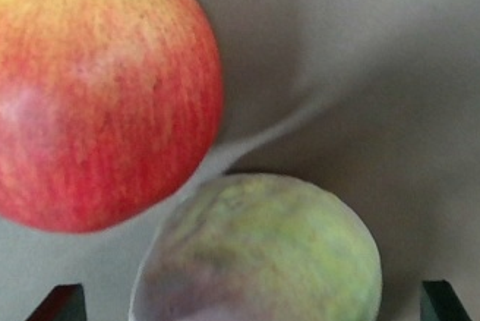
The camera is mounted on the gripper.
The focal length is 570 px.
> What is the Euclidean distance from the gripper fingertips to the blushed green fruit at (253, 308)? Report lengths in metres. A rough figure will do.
The blushed green fruit at (253, 308) is located 0.02 m from the end effector's fingertips.
